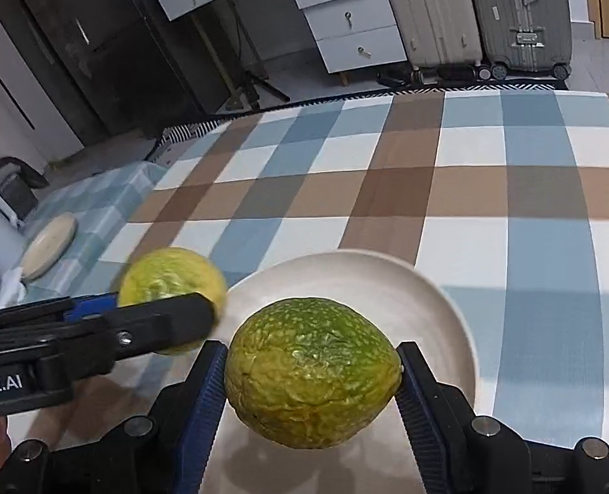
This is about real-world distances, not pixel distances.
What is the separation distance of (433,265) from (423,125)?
186 mm

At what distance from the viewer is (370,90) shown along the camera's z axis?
5.118 ft

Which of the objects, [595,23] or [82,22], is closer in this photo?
[595,23]

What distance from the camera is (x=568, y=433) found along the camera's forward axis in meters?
0.156

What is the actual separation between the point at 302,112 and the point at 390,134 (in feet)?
0.508

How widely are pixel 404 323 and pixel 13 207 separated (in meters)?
1.792

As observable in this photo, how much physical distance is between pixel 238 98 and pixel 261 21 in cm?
47.2

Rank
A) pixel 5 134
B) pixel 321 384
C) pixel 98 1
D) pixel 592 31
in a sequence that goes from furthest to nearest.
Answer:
pixel 5 134
pixel 98 1
pixel 592 31
pixel 321 384

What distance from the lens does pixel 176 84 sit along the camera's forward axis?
6.091ft

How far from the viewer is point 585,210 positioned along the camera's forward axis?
0.789 ft

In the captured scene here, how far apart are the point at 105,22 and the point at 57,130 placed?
4.532ft

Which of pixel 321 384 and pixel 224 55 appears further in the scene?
pixel 224 55

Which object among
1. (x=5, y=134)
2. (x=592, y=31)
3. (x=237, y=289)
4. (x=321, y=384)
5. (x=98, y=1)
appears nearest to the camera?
(x=321, y=384)

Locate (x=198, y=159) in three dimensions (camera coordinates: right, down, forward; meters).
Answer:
(-0.151, -0.125, 0.531)

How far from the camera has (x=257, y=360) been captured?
0.105 metres

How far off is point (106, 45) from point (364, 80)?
1.452m

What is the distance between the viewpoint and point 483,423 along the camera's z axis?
73 millimetres

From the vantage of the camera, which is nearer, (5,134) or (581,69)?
(581,69)

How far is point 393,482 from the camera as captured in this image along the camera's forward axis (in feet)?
0.582

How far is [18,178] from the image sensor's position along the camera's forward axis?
1.464m

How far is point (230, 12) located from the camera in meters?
1.830

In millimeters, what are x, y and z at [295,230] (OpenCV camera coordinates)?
(-8, -15, 347)

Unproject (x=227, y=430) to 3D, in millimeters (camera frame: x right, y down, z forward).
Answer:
(-52, 122, 235)
